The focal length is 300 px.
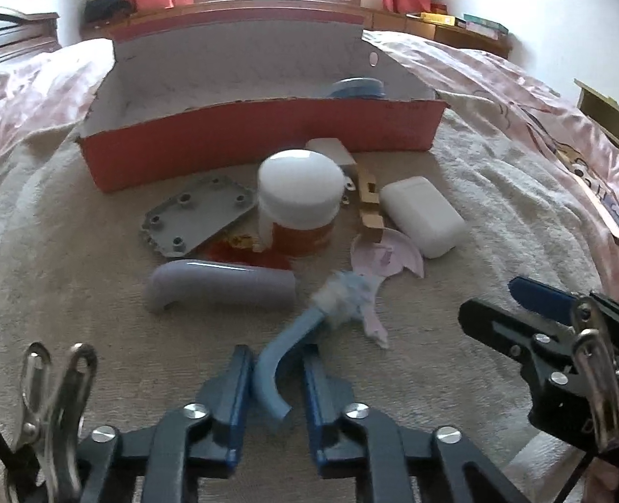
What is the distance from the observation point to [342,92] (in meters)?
0.184

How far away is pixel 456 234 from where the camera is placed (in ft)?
0.547

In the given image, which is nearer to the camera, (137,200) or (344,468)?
(344,468)

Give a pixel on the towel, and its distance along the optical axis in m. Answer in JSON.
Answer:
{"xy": [32, 251], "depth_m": 0.137}

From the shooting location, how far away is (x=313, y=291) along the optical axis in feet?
0.489

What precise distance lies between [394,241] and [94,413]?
7.17 inches

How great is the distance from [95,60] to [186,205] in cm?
50.6

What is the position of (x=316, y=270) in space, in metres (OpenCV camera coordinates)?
(0.004, 0.010, 0.157)

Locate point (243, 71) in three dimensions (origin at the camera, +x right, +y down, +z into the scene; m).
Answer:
(-0.068, -0.203, 0.290)

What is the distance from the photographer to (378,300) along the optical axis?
15.0 centimetres

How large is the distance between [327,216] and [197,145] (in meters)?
0.101

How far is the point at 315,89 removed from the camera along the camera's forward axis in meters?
0.297

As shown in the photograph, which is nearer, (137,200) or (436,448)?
(436,448)

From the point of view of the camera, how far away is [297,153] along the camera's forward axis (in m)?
0.145

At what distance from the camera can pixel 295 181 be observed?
13.4 centimetres

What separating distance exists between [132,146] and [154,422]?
15.7 centimetres

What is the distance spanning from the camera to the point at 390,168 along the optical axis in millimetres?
223

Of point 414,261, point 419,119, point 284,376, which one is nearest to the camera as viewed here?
point 284,376

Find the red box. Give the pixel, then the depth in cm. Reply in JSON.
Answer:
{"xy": [258, 143], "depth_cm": 19.1}
